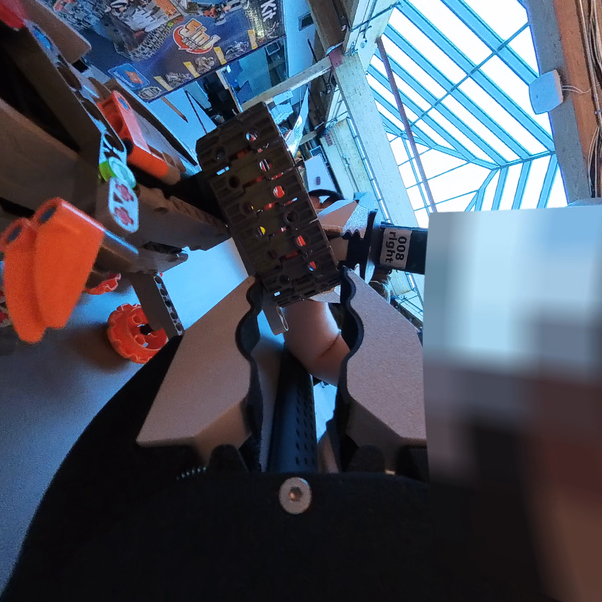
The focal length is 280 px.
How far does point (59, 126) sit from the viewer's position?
0.069 metres

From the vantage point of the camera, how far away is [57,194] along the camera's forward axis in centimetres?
7.5

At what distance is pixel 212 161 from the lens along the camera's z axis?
0.117 meters

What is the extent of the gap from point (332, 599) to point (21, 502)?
0.408ft

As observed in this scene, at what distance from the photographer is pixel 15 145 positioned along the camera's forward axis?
6.4 cm

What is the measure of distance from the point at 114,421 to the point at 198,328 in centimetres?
3.6

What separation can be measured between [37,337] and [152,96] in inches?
18.78

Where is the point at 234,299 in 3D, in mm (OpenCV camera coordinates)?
(-26, -1, 112)

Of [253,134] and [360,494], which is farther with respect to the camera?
[253,134]

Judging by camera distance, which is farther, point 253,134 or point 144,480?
point 253,134

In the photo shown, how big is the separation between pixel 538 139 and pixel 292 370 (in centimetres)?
643.1

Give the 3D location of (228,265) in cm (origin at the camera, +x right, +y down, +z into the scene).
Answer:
(-11.5, -5.9, 45.0)

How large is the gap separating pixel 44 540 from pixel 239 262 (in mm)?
487

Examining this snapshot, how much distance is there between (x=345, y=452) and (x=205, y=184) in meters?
0.323

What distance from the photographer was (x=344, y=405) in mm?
75

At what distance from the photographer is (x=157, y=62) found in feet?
1.100

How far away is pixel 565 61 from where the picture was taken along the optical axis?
1881mm

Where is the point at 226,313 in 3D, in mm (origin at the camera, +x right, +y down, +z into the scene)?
(-27, 4, 103)

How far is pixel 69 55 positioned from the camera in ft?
0.282

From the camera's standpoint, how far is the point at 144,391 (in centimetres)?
7.5
